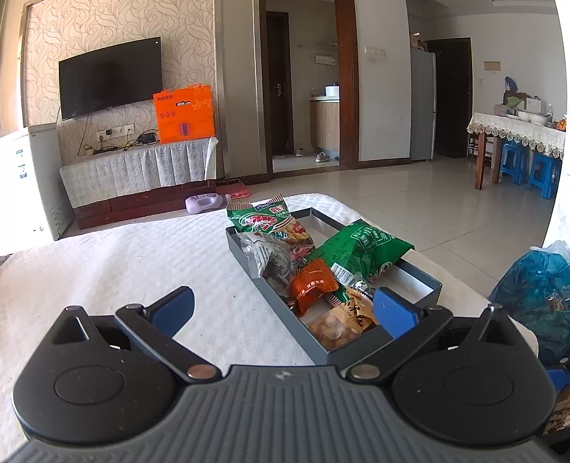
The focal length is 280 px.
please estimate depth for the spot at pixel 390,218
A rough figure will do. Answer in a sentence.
I'd estimate 1.7 m.
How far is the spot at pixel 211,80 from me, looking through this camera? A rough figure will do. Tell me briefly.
Roughly 2.1 m.
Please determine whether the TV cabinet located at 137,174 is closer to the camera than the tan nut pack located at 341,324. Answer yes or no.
no
